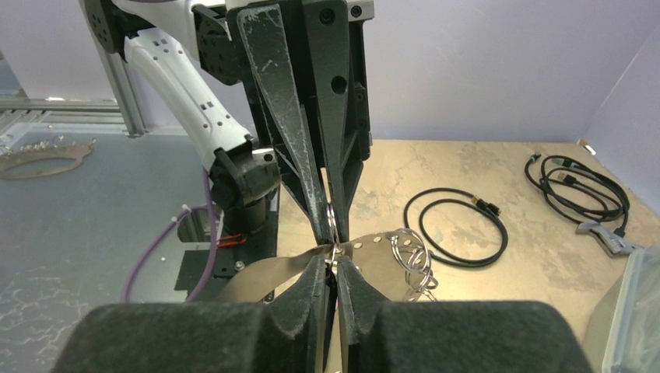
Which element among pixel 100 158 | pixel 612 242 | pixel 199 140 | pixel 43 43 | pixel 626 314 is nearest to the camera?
pixel 626 314

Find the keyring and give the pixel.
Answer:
(395, 250)

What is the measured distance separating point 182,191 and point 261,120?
431mm

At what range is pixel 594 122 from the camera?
808 mm

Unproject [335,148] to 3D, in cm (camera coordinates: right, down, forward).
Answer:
(-0.1, -2.1, 16.6)

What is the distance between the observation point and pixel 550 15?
640mm

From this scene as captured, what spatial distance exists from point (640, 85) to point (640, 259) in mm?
519

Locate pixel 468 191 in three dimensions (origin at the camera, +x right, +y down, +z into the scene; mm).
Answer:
(250, 1, 641)

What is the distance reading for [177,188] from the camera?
581 mm

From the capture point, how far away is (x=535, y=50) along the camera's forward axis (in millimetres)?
682

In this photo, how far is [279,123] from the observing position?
6.54 inches

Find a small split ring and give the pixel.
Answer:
[333,220]

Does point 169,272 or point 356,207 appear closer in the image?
point 169,272

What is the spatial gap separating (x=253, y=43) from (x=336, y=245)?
0.343 ft

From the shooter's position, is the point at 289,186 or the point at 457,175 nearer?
the point at 289,186

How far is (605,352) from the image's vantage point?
313mm

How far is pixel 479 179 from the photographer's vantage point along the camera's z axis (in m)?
0.672

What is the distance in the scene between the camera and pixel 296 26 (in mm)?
168

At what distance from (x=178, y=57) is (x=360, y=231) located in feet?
1.183
